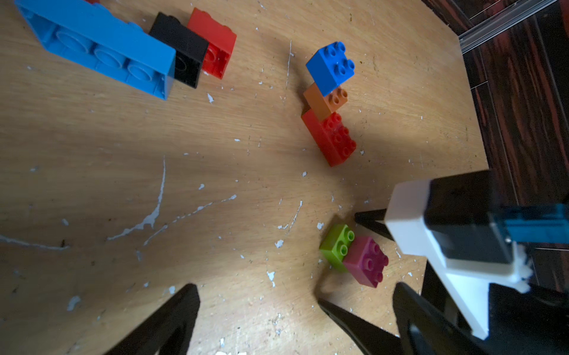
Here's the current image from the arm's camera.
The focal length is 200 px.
**Is the blue brick at pixel (x=330, y=68) too wide to fit in the gripper, which opens to 0.7 inches? Yes or no?**
Yes

**Camera directions only: what left/right, up/down and forward/back move takes the blue brick at pixel (x=330, y=68) to the orange brick at pixel (x=324, y=106)? Round it.**
Left by 0 inches; down by 1 inch; forward by 1 inch

